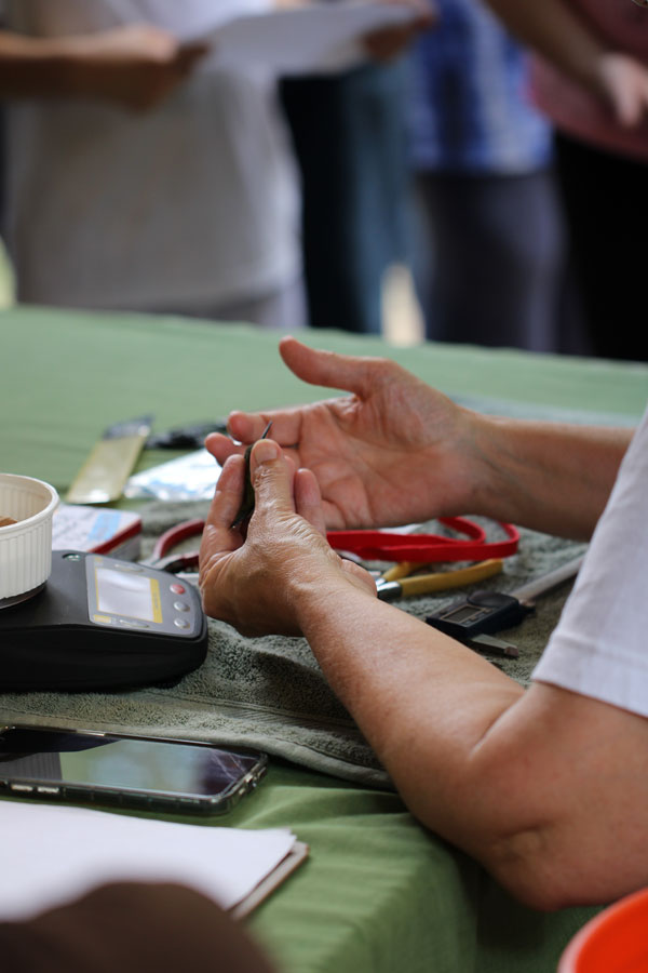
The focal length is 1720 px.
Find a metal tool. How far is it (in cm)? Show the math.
Position in the image: (497, 611)
Edges: (446, 634), (581, 563)
Apparent span = √((581 − 446)² + (634 − 563)²) = 153 px
Physical span ≈ 14.0 cm
Depth = focal length × physical span / apparent span = 1720 × 14.0 / 153 = 157.4 cm
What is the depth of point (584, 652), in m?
1.282
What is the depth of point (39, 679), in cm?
144.8
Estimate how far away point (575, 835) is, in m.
1.273
